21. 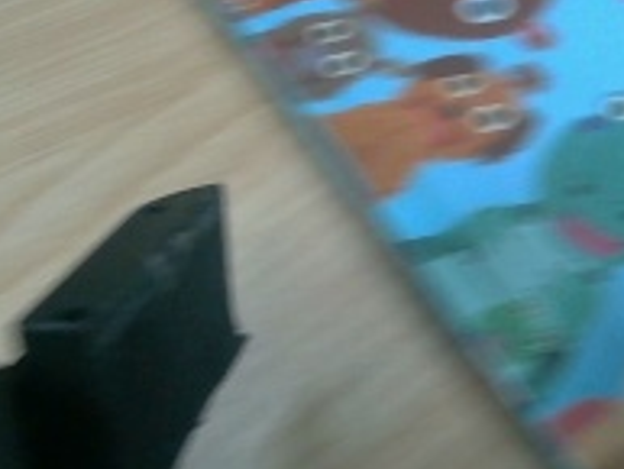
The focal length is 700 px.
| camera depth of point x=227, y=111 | 0.15 meters |
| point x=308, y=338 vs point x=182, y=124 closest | point x=308, y=338 |
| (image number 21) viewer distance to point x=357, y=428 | 0.12 meters |
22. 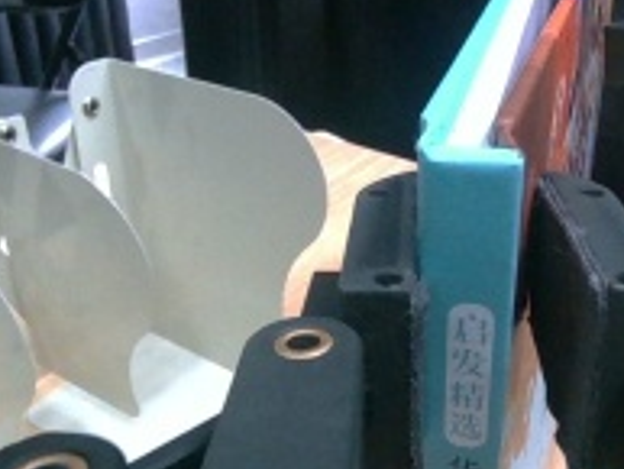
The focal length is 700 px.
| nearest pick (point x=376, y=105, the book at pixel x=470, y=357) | the book at pixel x=470, y=357 |
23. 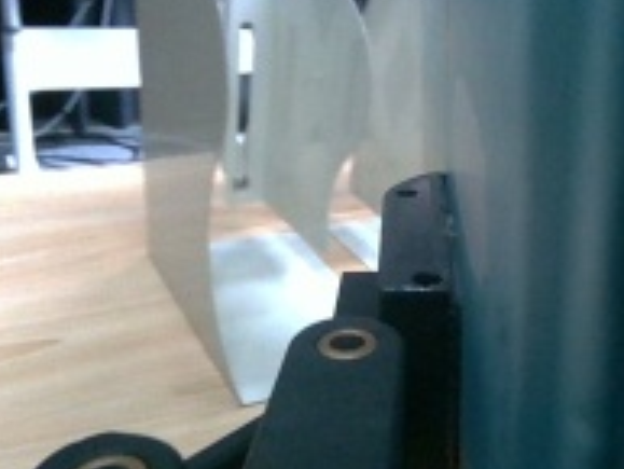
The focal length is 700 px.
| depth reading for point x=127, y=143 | 2.13 meters |
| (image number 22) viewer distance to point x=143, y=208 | 0.40 meters |
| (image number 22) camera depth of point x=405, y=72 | 1.50 meters |
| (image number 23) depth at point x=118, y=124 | 2.15 meters |
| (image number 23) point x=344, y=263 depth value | 0.40 meters |
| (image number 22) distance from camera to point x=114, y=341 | 0.34 meters |
